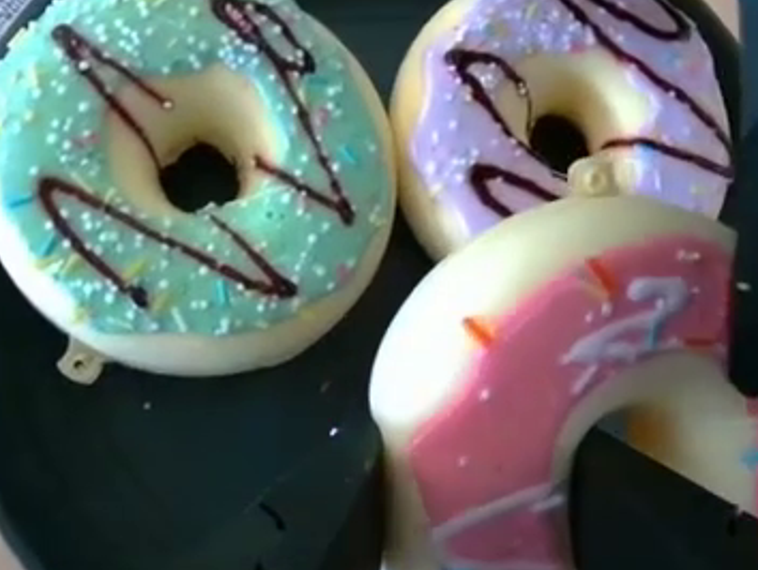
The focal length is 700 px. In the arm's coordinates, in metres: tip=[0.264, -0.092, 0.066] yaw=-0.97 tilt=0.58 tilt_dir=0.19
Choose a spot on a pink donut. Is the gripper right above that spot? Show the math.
Pink donut: pixel (553, 397)
Where the gripper would land: (483, 452)
Offset right in the image ≈ 0.002 m
Offset up in the image ≈ 0.006 m
Image right, in the arm's axes = (cos(yaw), sin(yaw)) = (cos(-0.97), sin(-0.97)) = (0.565, -0.825)
Image up, in the arm's axes = (-sin(yaw), cos(yaw)) = (0.825, 0.565)
Move = offset right × image right + offset up × image up = 0.002 × (0.565, -0.825) + 0.006 × (0.825, 0.565) = (0.006, 0.002) m
New position = tip + move = (0.264, -0.092) + (0.006, 0.002) = (0.270, -0.090) m
Length of the move = √(0.006² + 0.002²) = 0.006 m
Lined up (within 0.02 m)? 0.006 < 0.02, so yes
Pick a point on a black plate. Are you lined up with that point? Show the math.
Black plate: pixel (138, 498)
Where the gripper would land: (483, 452)
Offset right in the image ≈ -0.057 m
Offset up in the image ≈ -0.009 m
Image right, in the arm's axes = (cos(yaw), sin(yaw)) = (cos(-0.97), sin(-0.97)) = (0.565, -0.825)
Image up, in the arm's axes = (-sin(yaw), cos(yaw)) = (0.825, 0.565)
Move = offset right × image right + offset up × image up = -0.057 × (0.565, -0.825) + (-0.009) × (0.825, 0.565) = (-0.040, 0.042) m
New position = tip + move = (0.264, -0.092) + (-0.040, 0.042) = (0.224, -0.050) m
Length of the move = √((-0.040)² + 0.042²) = 0.058 m
Lined up (within 0.02 m)? 0.058 ≥ 0.02, so no
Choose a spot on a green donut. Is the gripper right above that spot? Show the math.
Green donut: pixel (183, 161)
Where the gripper would land: (483, 452)
Offset right in the image ≈ -0.052 m
Offset up in the image ≈ 0.062 m
Image right, in the arm's axes = (cos(yaw), sin(yaw)) = (cos(-0.97), sin(-0.97)) = (0.565, -0.825)
Image up, in the arm's axes = (-sin(yaw), cos(yaw)) = (0.825, 0.565)
Move = offset right × image right + offset up × image up = -0.052 × (0.565, -0.825) + 0.062 × (0.825, 0.565) = (0.022, 0.078) m
New position = tip + move = (0.264, -0.092) + (0.022, 0.078) = (0.286, -0.014) m
Length of the move = √(0.022² + 0.078²) = 0.081 m
Lined up (within 0.02 m)? 0.081 ≥ 0.02, so no
